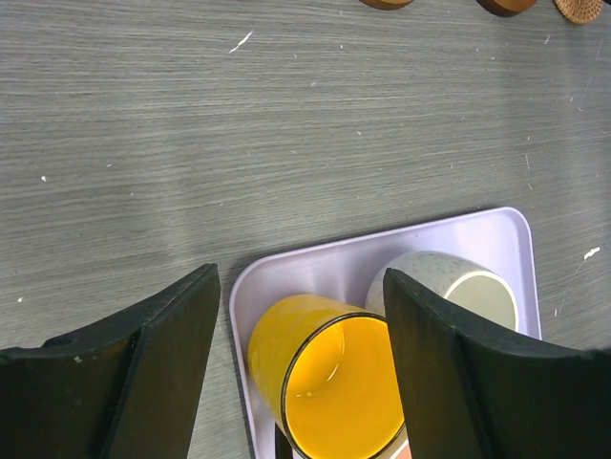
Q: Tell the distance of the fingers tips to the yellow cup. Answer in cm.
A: 15.4 centimeters away.
